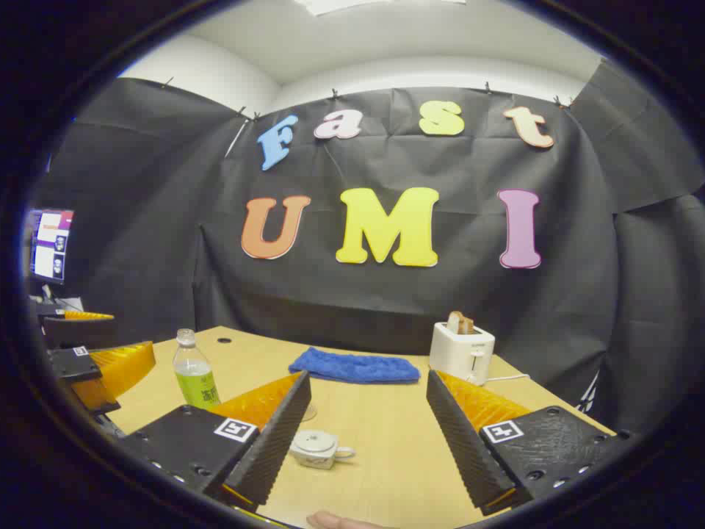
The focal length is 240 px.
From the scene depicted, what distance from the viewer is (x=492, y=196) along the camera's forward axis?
0.66 meters

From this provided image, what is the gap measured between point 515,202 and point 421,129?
0.52 metres

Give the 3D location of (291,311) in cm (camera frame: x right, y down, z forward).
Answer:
(-22.2, 18.8, 81.3)

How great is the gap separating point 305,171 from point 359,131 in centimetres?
30.8

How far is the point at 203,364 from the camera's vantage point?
261mm

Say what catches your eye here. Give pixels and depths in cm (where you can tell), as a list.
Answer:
- black cloth wall [400,308]: 71.6 cm
- small white teapot [316,449]
- towel [355,366]: 58.4 cm
- bottle [195,380]: 23.7 cm

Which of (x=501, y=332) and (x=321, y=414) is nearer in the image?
(x=321, y=414)

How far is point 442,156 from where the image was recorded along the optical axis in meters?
0.76

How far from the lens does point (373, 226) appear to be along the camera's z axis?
0.78m

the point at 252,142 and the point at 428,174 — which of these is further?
the point at 252,142

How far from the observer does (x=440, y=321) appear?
0.68 m

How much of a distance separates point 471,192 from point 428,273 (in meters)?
0.36

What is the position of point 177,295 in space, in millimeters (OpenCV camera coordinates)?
(-772, 146, 818)

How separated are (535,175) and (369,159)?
638 millimetres

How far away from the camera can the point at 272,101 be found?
114.4 centimetres

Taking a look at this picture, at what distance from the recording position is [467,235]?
679 mm

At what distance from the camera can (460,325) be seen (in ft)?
1.80

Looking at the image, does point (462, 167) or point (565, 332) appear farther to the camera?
point (462, 167)
